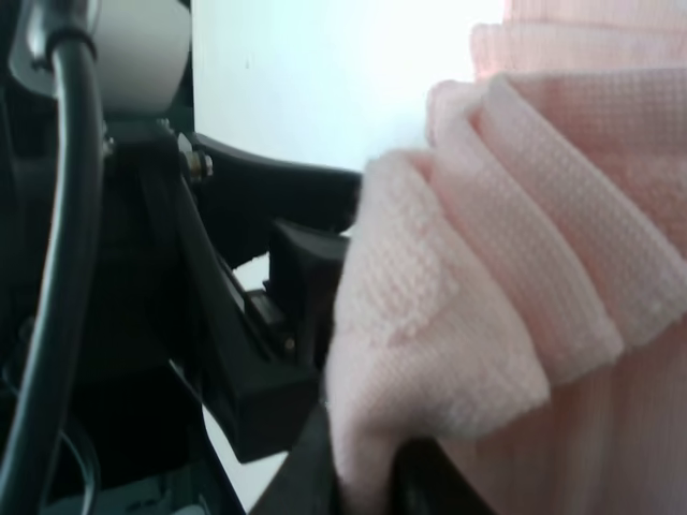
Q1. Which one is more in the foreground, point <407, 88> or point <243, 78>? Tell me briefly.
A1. Point <407, 88>.

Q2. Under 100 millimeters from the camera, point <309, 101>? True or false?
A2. False.

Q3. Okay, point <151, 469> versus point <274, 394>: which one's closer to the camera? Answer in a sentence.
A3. It looks like point <151, 469> is nearer.

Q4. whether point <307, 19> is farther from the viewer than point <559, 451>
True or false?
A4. True.

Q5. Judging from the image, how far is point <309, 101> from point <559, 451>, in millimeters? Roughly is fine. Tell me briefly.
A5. Straight line: 208 millimeters.

